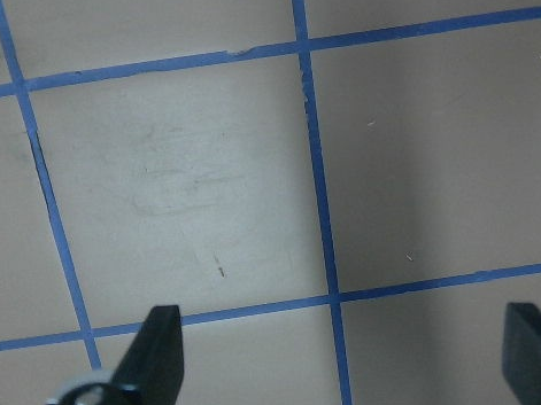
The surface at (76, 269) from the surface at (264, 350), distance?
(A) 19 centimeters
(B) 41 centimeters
A
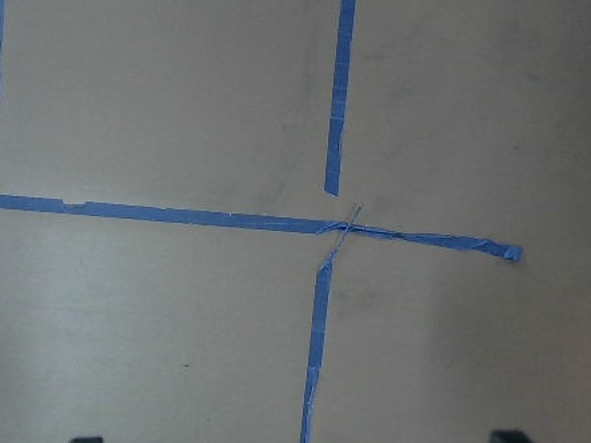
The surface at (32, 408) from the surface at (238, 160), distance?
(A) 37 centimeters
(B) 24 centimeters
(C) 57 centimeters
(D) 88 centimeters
B
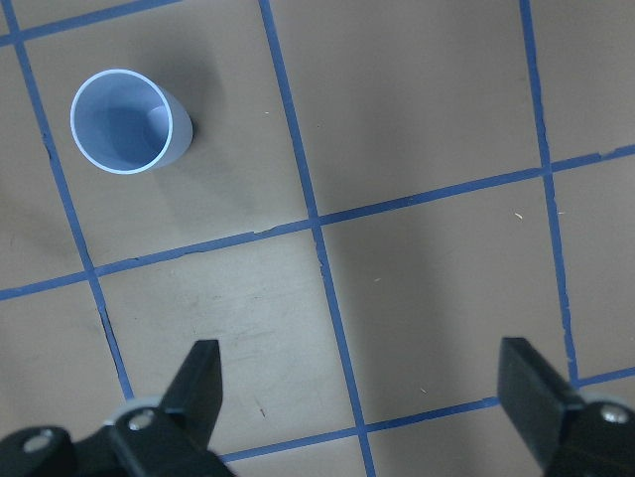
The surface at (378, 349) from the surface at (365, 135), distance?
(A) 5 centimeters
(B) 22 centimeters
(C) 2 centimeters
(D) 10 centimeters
B
